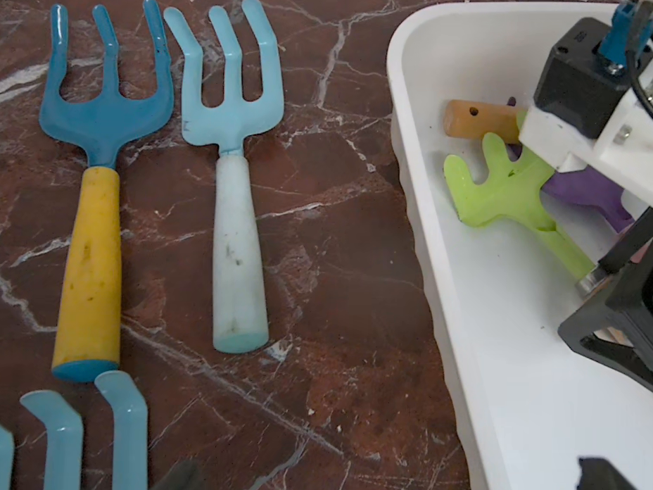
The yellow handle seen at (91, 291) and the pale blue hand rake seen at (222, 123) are 115 mm apart.
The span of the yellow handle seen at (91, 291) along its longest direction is 102 mm.
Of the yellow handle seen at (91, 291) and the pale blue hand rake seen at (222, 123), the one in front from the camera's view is the yellow handle.
